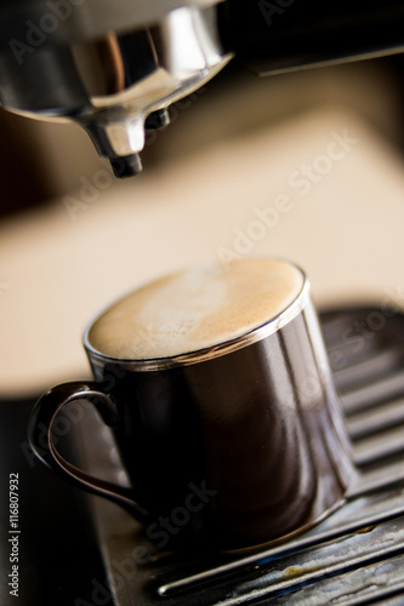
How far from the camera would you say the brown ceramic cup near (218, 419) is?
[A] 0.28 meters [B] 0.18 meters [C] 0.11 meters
A
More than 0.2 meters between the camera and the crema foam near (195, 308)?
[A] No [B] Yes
B
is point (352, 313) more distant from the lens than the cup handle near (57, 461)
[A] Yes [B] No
A
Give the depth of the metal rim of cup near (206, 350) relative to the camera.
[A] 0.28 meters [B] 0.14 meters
A
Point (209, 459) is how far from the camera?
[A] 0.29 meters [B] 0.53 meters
A
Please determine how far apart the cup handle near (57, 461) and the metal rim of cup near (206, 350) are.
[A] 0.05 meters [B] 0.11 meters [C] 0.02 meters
A
